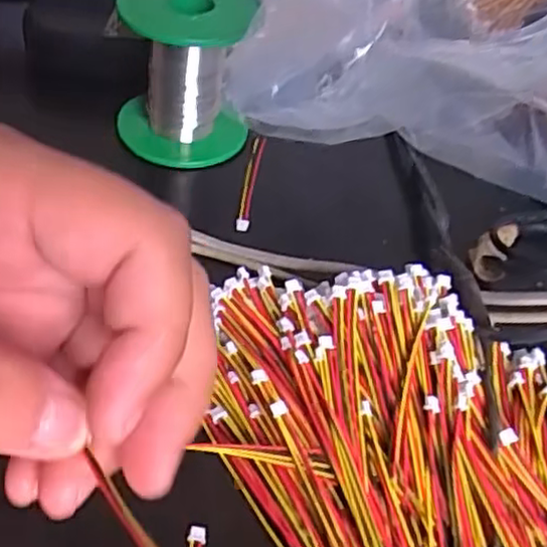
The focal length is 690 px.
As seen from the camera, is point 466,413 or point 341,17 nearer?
point 466,413

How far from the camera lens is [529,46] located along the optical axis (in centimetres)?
29.8

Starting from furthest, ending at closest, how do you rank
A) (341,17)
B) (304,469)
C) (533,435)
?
(341,17)
(533,435)
(304,469)

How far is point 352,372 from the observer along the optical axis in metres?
0.247

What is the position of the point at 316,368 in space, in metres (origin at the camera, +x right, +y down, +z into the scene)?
(0.013, 0.033, 0.247)

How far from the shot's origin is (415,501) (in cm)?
23.0

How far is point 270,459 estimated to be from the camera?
234mm

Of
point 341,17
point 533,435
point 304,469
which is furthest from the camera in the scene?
point 341,17

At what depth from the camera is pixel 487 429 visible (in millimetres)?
246

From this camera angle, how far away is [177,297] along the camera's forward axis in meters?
0.138

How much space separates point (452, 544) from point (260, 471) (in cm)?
6.2

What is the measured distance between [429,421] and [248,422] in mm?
60

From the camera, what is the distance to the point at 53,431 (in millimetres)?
145

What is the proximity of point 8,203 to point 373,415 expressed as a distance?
0.153 m

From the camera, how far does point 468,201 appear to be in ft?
1.210

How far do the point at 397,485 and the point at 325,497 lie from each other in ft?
0.076

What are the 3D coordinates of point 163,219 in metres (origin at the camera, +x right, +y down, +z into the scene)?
(-0.022, -0.011, 0.137)

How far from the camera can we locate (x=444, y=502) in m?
0.230

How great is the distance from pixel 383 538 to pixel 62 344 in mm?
124

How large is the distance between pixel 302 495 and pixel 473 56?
7.50 inches

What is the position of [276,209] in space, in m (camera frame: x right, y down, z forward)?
(-0.001, -0.037, 0.407)

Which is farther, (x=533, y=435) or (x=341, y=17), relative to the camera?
(x=341, y=17)
